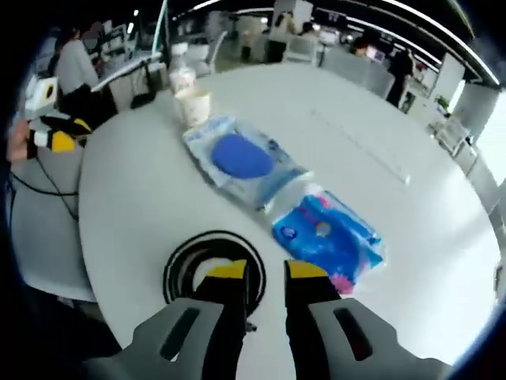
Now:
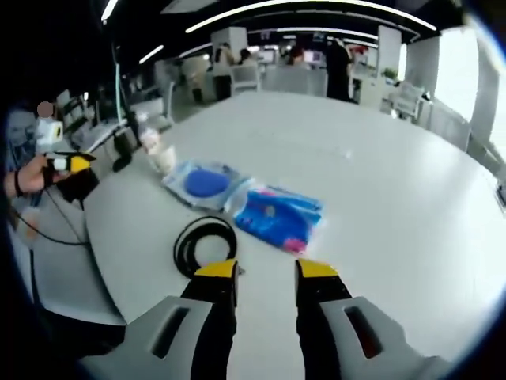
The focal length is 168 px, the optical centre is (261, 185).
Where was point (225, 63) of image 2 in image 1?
[285, 30]
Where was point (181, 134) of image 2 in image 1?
[221, 84]
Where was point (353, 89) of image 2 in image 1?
[404, 101]
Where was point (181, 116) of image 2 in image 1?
[224, 67]
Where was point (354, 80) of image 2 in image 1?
[408, 93]
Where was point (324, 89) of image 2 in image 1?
[385, 92]
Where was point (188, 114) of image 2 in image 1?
[233, 66]
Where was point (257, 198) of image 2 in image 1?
[312, 206]
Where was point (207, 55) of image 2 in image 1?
[266, 18]
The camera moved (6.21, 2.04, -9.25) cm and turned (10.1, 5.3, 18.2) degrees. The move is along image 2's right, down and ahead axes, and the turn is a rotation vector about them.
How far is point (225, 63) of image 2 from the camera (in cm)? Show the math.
In image 1: (285, 30)
Lens distortion: too large to triangulate
Depth by eye ≈ 253.7 cm
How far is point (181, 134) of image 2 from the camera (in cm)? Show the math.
In image 1: (221, 84)
Lens distortion: too large to triangulate
Depth by eye ≈ 60.6 cm
